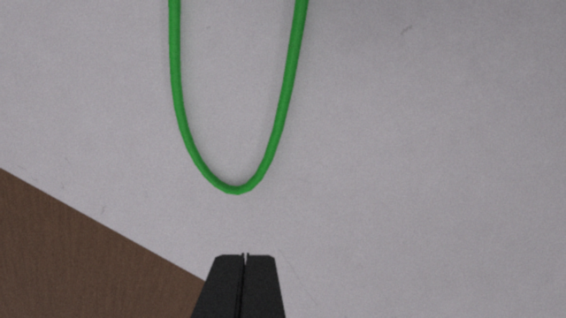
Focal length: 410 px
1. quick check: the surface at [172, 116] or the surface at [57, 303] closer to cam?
The surface at [172, 116].
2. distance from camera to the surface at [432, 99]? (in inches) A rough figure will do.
Roughly 6 inches.
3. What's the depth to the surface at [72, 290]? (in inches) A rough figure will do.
Roughly 87 inches.
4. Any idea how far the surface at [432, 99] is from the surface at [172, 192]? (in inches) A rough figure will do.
Roughly 6 inches.
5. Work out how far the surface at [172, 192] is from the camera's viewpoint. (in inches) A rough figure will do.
Roughly 9 inches.
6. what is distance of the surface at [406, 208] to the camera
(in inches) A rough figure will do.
Roughly 7 inches.
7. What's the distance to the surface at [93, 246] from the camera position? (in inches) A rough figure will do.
Roughly 73 inches.
